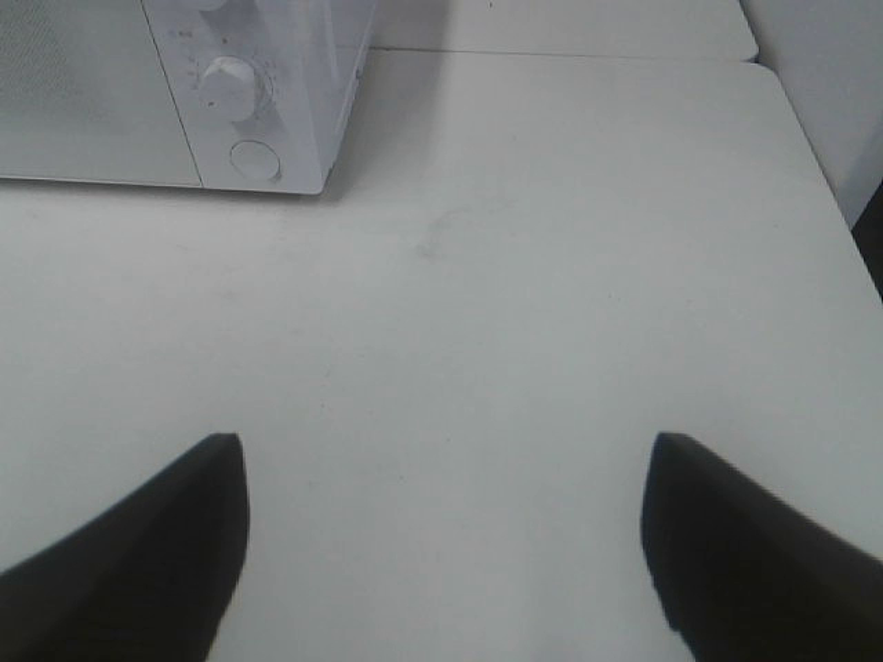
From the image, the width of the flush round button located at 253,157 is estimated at 36 mm.
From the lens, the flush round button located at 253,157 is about 503 mm away.
